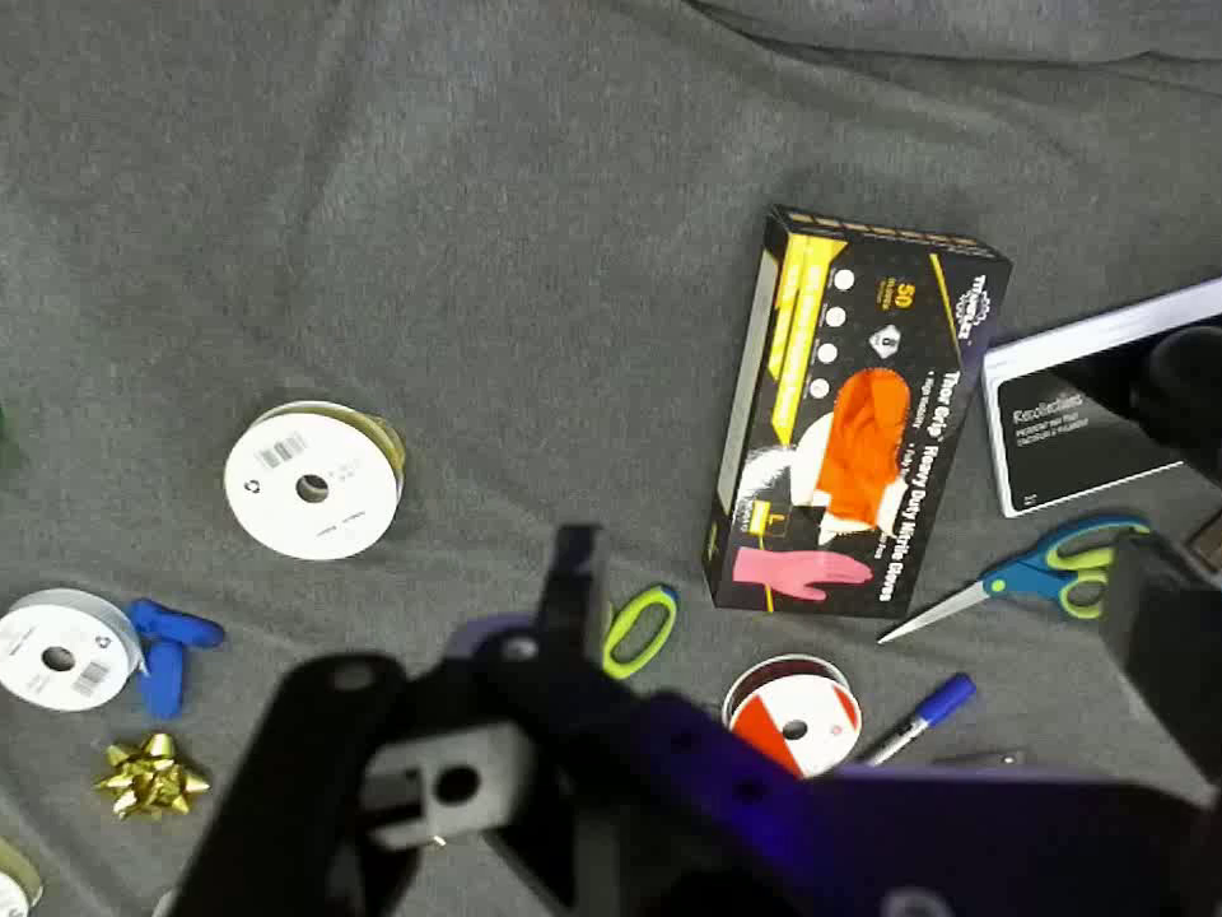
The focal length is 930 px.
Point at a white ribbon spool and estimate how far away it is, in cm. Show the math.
Position in the image: (60, 647)
Edge pixels: (14, 605), (115, 696)
Size in the image = sqrt((115 - 14)^2 + (696 - 605)^2) = 136 px
True size ≈ 8.5 cm
Distance from the camera = focal length * true size / size in the image = 930 * 8.5 / 136 = 58.1 cm
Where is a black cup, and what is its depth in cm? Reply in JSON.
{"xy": [1214, 373], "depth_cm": 54.9}
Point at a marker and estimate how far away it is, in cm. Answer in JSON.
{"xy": [954, 692], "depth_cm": 72.0}
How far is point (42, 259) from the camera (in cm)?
52.0
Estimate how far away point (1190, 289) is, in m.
0.61
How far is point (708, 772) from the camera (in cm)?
8.6
